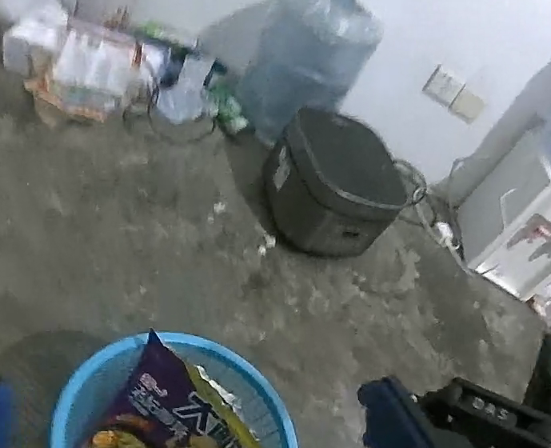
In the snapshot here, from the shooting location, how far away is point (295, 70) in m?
1.064

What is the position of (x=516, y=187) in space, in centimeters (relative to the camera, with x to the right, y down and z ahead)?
(63.6, -9.9, 117.7)

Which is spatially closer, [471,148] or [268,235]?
[268,235]

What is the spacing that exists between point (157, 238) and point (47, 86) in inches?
16.95

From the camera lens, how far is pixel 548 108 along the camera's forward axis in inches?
44.69

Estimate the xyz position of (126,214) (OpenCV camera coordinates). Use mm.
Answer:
(-244, -17, 785)

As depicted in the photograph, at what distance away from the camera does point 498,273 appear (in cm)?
124.5

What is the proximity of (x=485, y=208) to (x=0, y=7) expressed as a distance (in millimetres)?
1318

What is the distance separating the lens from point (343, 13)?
990 mm

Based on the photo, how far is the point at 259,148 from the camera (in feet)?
3.533

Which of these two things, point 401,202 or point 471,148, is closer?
point 401,202

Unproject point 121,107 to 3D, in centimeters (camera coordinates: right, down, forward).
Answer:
(-31.3, -24.5, 96.6)

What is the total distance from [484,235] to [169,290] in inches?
34.85

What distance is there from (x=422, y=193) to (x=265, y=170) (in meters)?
0.535

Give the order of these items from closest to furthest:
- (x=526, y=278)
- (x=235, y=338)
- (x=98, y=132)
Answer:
(x=235, y=338)
(x=98, y=132)
(x=526, y=278)

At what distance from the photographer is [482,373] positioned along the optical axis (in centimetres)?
96.1

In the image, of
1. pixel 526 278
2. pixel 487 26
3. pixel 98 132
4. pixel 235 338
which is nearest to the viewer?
pixel 235 338

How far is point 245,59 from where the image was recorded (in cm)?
121.4

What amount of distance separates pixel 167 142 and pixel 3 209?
0.371m

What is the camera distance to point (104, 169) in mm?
829

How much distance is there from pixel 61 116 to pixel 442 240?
36.61 inches

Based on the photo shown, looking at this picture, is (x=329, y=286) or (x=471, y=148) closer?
(x=329, y=286)

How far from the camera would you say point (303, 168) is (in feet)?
2.957
